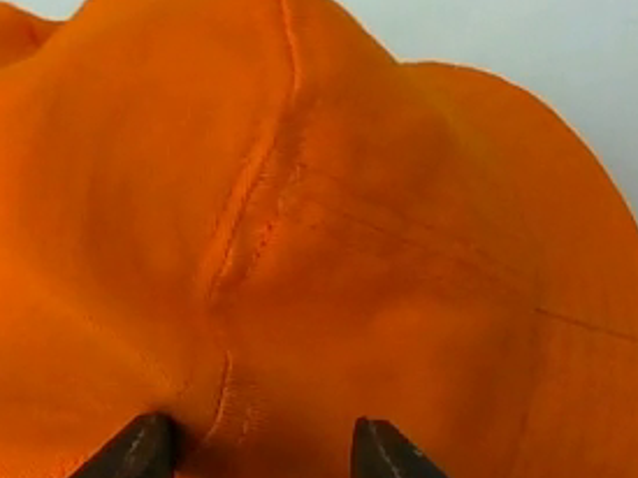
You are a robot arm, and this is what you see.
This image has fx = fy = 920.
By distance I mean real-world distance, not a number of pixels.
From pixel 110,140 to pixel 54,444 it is 5.4 centimetres.
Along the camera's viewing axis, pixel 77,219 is 15.1 centimetres out.
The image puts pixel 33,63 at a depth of 16.7 centimetres.
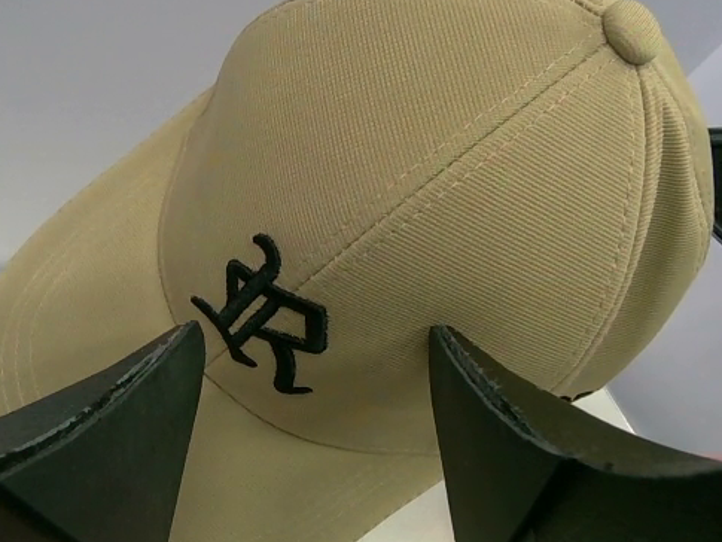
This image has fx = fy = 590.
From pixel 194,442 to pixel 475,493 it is 11.3 centimetres.
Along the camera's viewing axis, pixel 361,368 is 16.1 centimetres out.
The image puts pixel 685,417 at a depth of 79.4 centimetres.
